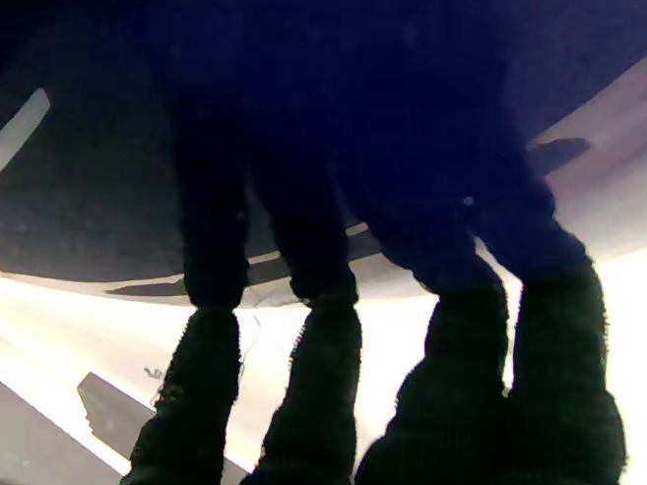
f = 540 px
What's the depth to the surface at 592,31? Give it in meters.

Somewhere near 0.085 meters.

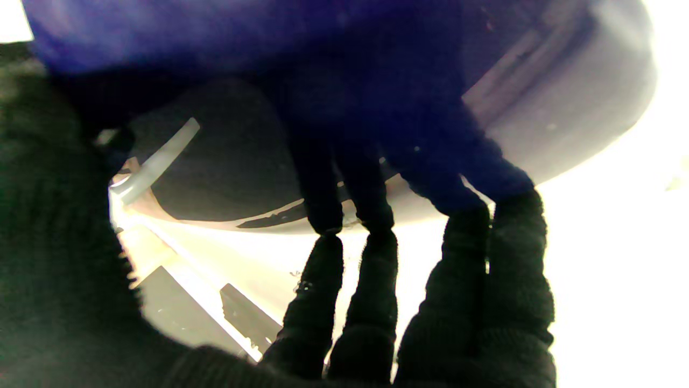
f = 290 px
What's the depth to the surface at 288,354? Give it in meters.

Somewhere near 0.099 meters.

